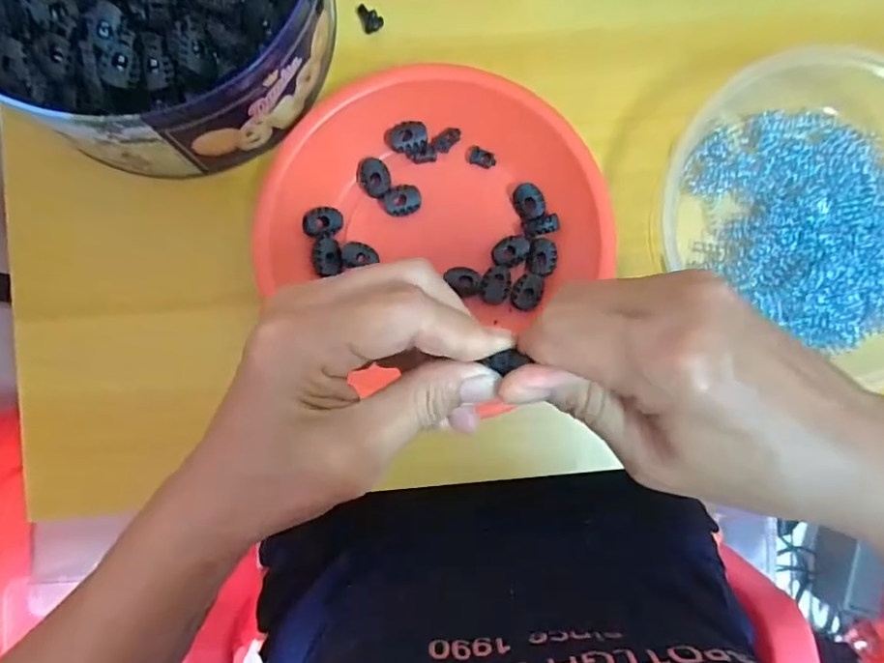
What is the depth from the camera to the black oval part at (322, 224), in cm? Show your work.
Edges: (302, 222), (343, 222)
Physical size across the view ≈ 2.4 cm
Size in pixels = 343 − 302 = 41 px
Focal length ≈ 540 px
Depth = focal length × physical size / size in pixels = 540 × 2.4 / 41 = 31.6 cm
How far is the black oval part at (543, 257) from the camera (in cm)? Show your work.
Edges: (543, 237), (543, 277)
Physical size across the view ≈ 2.4 cm
Size in pixels = 277 − 237 = 40 px
Depth = focal length × physical size / size in pixels = 540 × 2.4 / 40 = 32.4 cm
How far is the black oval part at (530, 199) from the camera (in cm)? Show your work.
Edges: (526, 182), (526, 221)
Physical size across the view ≈ 2.3 cm
Size in pixels = 221 − 182 = 39 px
Depth = focal length × physical size / size in pixels = 540 × 2.3 / 39 = 31.8 cm
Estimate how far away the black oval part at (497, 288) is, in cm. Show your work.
Edges: (495, 265), (495, 305)
Physical size across the view ≈ 2.3 cm
Size in pixels = 305 − 265 = 40 px
Depth = focal length × physical size / size in pixels = 540 × 2.3 / 40 = 31.1 cm
